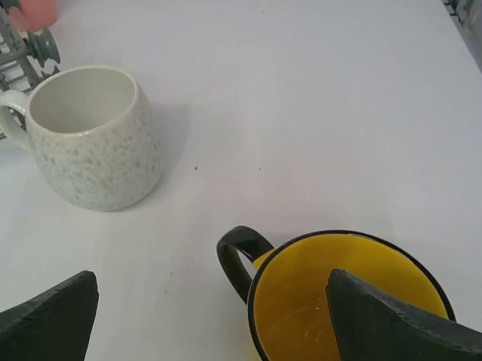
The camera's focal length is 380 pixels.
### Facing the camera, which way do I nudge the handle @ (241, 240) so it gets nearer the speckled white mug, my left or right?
Right

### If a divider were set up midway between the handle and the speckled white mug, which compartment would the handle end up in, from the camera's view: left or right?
Right

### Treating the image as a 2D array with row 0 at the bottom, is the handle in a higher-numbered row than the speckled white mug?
No

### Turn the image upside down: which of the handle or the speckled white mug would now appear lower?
The speckled white mug

